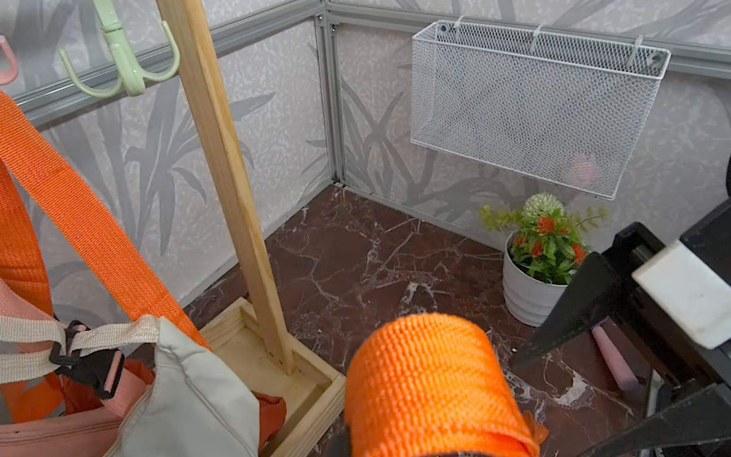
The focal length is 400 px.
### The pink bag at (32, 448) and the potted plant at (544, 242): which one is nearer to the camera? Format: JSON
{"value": "pink bag"}

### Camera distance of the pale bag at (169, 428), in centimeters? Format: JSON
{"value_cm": 38.6}

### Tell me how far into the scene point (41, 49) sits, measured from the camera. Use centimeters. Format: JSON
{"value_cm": 48.0}

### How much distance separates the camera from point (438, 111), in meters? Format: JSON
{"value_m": 0.742}

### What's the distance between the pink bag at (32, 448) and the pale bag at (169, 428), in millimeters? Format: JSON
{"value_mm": 177}

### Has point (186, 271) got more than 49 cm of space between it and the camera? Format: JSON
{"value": true}

